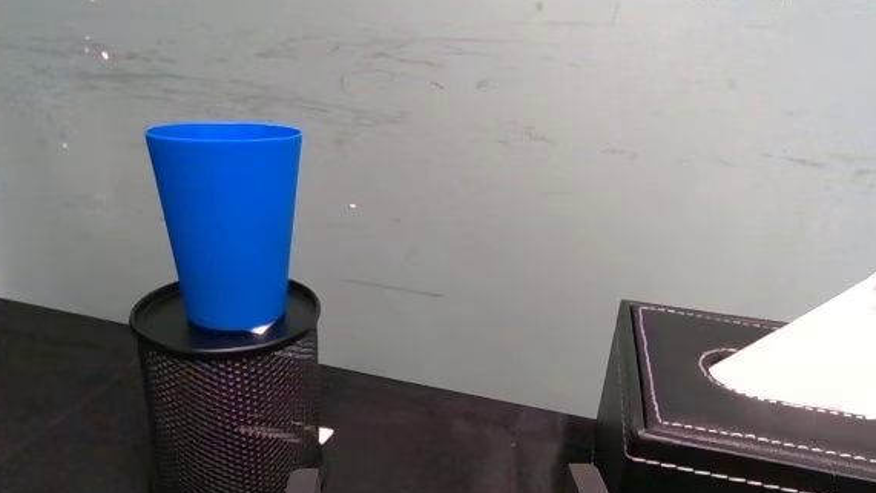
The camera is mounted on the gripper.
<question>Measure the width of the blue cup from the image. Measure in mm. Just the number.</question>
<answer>49</answer>
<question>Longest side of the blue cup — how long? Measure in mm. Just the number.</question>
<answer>92</answer>
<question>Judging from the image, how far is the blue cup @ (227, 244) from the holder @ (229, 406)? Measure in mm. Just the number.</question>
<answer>67</answer>
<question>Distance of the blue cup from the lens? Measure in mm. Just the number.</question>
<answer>238</answer>
